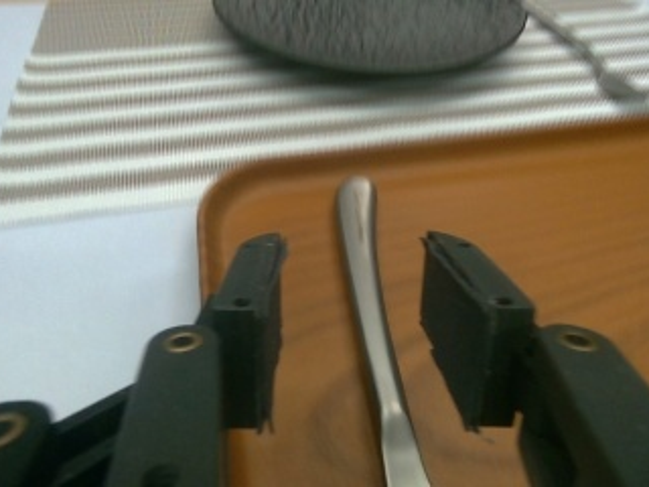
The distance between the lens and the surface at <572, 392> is 5.8 centimetres.
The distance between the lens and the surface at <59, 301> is 15.8 centimetres.
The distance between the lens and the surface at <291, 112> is 24.2 centimetres.
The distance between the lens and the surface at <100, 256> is 17.2 centimetres.
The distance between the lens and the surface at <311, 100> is 25.1 centimetres.
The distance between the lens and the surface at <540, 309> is 16.5 centimetres.
